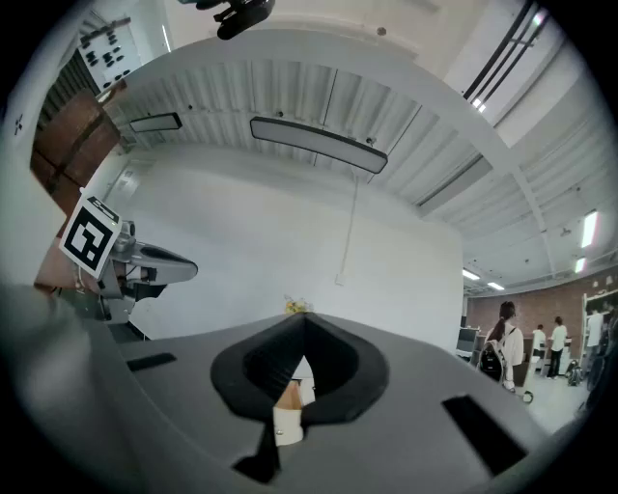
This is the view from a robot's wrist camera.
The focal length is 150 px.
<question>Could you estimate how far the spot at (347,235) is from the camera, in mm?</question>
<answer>1463 mm.</answer>
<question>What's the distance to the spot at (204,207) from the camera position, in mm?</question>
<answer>The camera is 1319 mm from the spot at (204,207).</answer>
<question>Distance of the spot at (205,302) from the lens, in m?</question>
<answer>The camera is 1.09 m from the spot at (205,302).</answer>
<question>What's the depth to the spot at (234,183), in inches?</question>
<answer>57 in from the camera.</answer>
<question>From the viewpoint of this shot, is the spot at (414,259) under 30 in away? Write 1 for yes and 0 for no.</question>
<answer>0</answer>
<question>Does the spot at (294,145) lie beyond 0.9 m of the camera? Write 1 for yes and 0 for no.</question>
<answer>1</answer>
